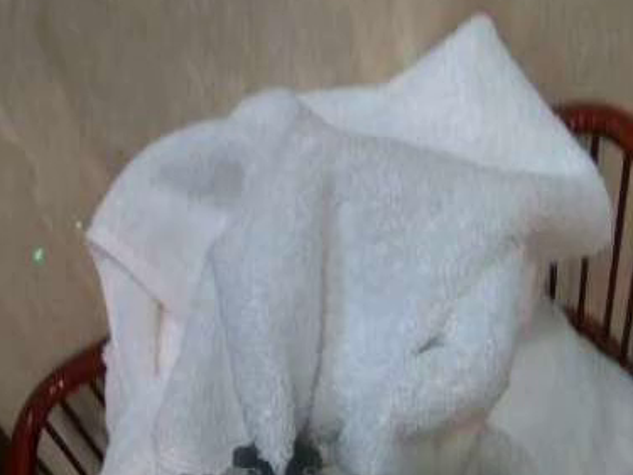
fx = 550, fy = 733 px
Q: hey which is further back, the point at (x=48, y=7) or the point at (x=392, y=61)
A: the point at (x=392, y=61)
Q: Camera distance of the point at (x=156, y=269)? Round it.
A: 28 cm
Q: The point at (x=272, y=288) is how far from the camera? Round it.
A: 19 cm
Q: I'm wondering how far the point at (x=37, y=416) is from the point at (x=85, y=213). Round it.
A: 11 cm
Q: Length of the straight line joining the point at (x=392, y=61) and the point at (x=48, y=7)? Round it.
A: 20 cm
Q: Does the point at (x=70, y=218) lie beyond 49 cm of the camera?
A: nope
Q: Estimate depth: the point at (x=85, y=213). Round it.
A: 34 cm
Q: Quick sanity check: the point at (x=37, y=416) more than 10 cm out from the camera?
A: yep
